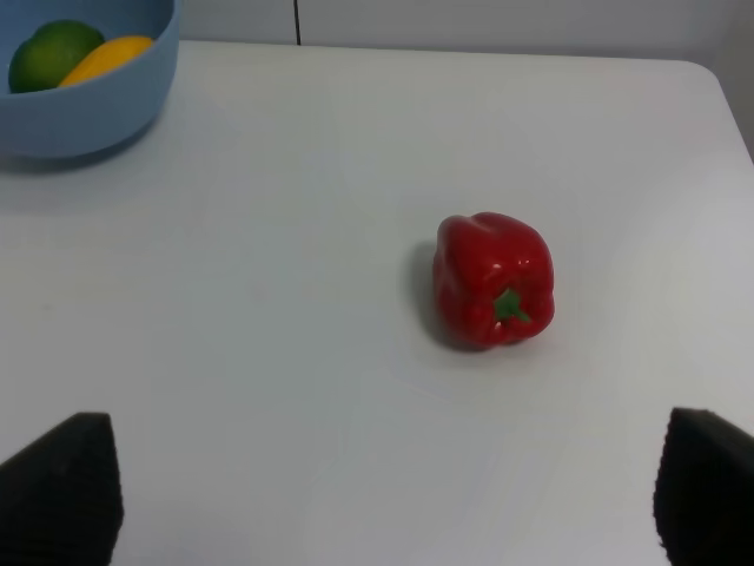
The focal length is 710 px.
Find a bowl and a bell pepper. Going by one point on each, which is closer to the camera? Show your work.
Bowl: pixel (84, 79), depth ≈ 52.3 cm
Bell pepper: pixel (493, 281), depth ≈ 42.0 cm
Comparison: 42.0 < 52.3
Closer: bell pepper
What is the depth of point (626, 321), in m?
0.470
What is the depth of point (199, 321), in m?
0.470
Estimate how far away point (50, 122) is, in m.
0.490
